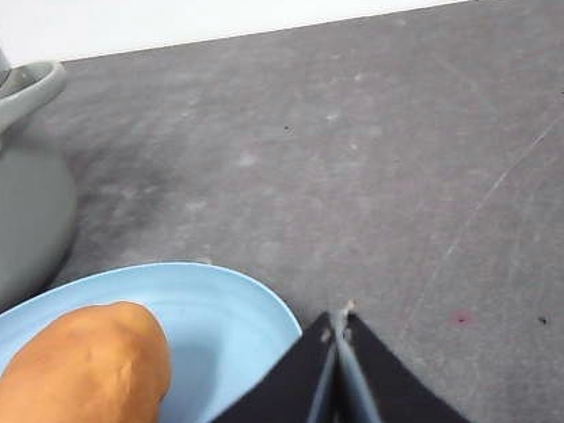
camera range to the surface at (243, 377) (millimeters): 286
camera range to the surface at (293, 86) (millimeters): 590
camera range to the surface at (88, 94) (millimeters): 698
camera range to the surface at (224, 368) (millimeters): 295
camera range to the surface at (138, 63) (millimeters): 763
